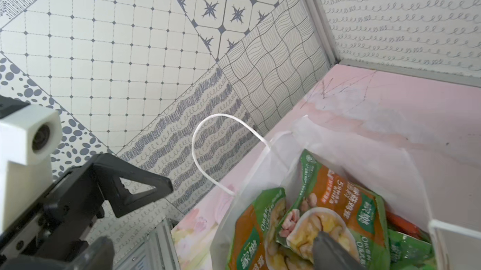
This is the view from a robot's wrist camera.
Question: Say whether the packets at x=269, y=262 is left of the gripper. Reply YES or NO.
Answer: NO

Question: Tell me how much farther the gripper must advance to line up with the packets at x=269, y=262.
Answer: 4.3in

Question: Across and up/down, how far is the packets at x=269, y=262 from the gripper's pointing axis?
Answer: right: 2.7in and down: 7.2in

